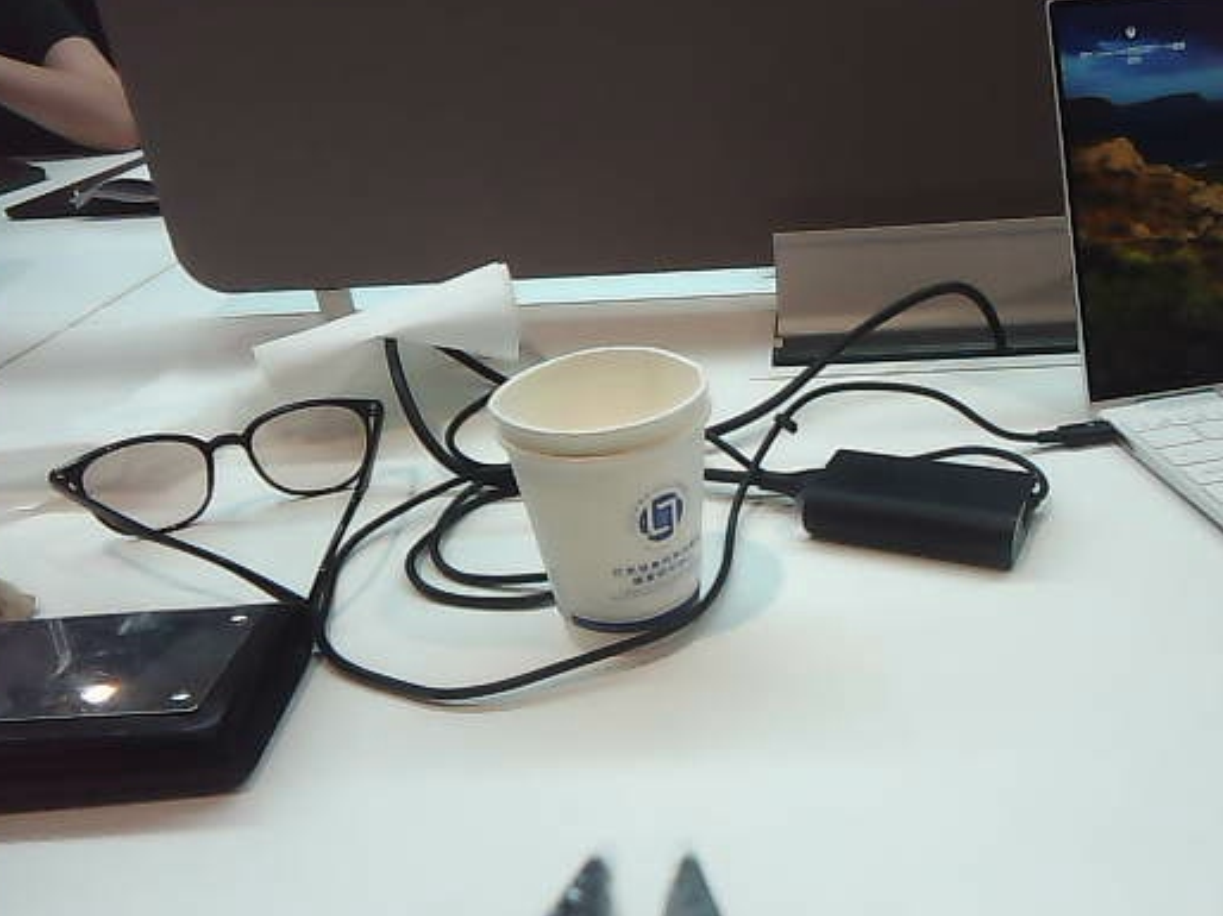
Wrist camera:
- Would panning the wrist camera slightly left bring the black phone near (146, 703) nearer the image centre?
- yes
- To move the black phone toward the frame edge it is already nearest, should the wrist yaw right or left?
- right
